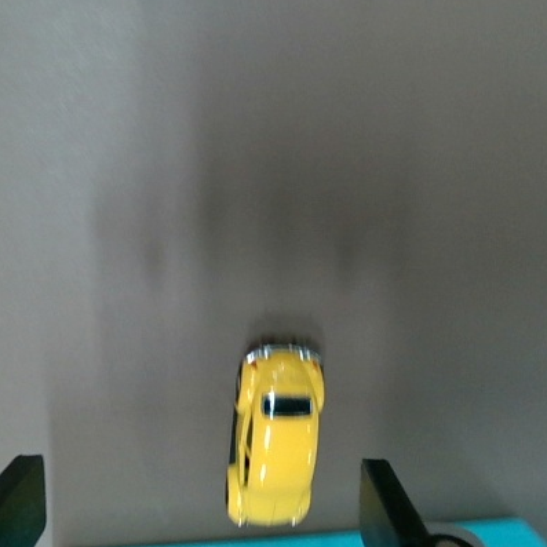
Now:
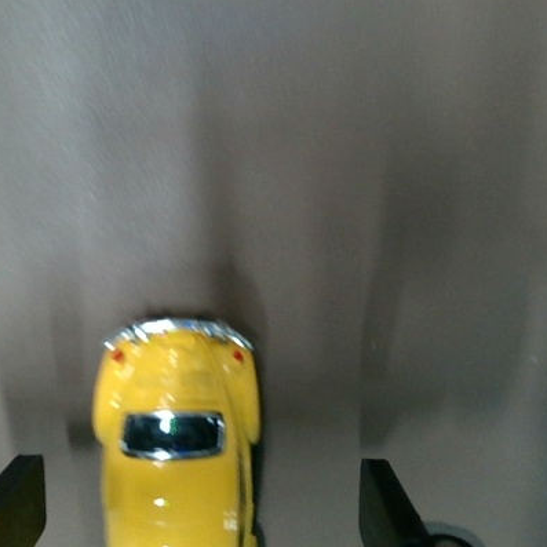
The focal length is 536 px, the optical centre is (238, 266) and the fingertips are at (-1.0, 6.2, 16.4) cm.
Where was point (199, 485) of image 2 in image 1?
[298, 434]
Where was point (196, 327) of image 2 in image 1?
[291, 348]
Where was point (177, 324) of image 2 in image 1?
[282, 346]
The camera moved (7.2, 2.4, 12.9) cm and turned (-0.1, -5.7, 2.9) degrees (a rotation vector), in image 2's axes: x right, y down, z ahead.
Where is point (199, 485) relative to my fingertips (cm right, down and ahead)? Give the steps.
Match in image 1: (298, 434)
Lens distortion: small
Without the rotation = (298, 434) rotated by (0.1, 5.7, -2.9) degrees = (361, 431)
Disparity in x = 361 - 199 = 162 px
Pixels from centre = 361 - 238 = 123 px
Depth = (focal length * move right - pixels from centre * move ahead) / disparity = (536 * 7.2 - 123 * 12.9) / 162 = (3859.2 - 1586.7) / 162 = 2272.5 / 162 = 14.0 cm
Right of the camera = (x - centre x) * depth / focal length = (199 - 238) * 14.0 / 536 = -1.0 cm
Down from the camera = (y - centre y) * depth / focal length = (485 - 266) * 14.0 / 536 = 5.7 cm
Offset = (right, down, depth) - fingertips = (-1.0, 5.7, 14.0) - (-1.0, 6.2, 16.4) = (0.0, -0.5, -2.4) cm
Between the fingers? yes
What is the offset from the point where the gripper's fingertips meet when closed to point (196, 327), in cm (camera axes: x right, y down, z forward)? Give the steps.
Match in image 1: (291, 348)
Lens distortion: small
Without the rotation = (291, 348) rotated by (0.1, 5.7, -2.9) degrees = (350, 344)
Disparity in x = 350 - 196 = 154 px
Pixels from centre = 350 - 238 = 112 px
Depth = (focal length * move right - pixels from centre * move ahead) / disparity = (536 * 7.2 - 112 * 12.9) / 154 = (3859.2 - 1444.8) / 154 = 2414.4 / 154 = 15.7 cm
Right of the camera = (x - centre x) * depth / focal length = (196 - 238) * 15.7 / 536 = -1.2 cm
Down from the camera = (y - centre y) * depth / focal length = (327 - 266) * 15.7 / 536 = 1.8 cm
Offset = (right, down, depth) - fingertips = (-1.2, 1.8, 15.7) - (-1.0, 6.2, 16.4) = (-0.2, -4.4, -0.7) cm
Between the fingers? no
